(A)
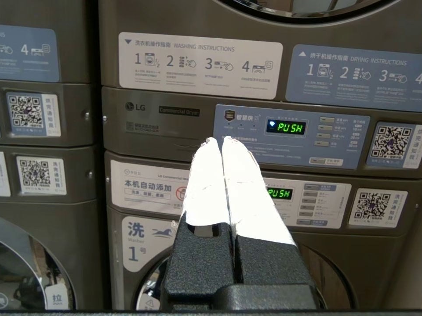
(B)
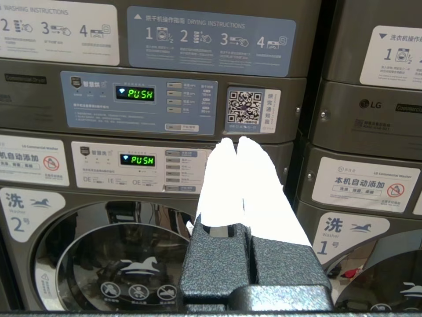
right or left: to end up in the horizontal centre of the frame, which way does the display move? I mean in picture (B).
right
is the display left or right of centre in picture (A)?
right
